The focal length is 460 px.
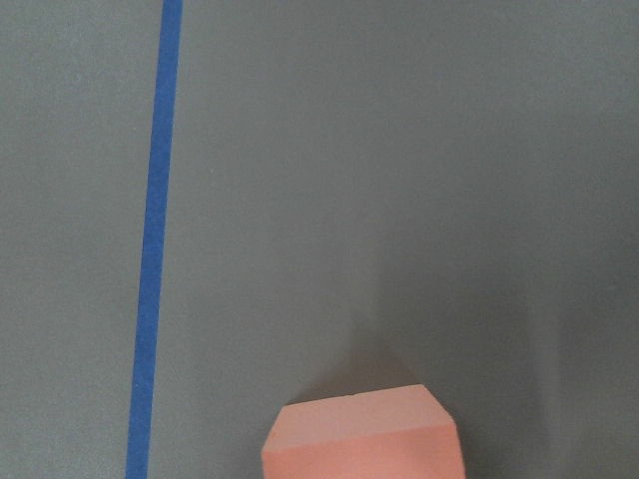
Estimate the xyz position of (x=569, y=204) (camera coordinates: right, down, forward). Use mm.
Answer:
(115, -17, 213)

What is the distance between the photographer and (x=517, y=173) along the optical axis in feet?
0.707

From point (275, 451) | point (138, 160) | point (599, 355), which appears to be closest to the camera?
point (275, 451)

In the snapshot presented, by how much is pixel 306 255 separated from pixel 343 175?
1.67 inches

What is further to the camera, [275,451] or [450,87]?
[450,87]

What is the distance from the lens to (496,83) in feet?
0.723

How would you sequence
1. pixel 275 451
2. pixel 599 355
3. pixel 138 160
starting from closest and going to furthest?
pixel 275 451 → pixel 599 355 → pixel 138 160

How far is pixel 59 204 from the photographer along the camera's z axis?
228mm

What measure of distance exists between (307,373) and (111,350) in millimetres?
94

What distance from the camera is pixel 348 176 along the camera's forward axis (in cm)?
22.0

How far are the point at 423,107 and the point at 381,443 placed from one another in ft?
0.495

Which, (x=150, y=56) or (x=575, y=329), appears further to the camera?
(x=150, y=56)

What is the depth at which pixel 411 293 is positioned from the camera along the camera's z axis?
0.699ft

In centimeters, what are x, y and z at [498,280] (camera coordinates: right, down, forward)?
(8.2, 1.8, 21.1)

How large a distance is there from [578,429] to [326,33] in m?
0.217

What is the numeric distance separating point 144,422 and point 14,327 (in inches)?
3.12

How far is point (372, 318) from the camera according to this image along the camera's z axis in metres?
0.213

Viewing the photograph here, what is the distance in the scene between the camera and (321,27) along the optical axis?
0.750 ft

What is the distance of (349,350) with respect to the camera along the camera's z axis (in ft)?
0.697

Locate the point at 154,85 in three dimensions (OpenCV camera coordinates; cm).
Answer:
(-8.2, -7.8, 23.1)

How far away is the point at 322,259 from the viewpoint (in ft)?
0.713

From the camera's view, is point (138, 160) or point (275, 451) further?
point (138, 160)

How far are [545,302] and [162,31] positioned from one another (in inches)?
8.93
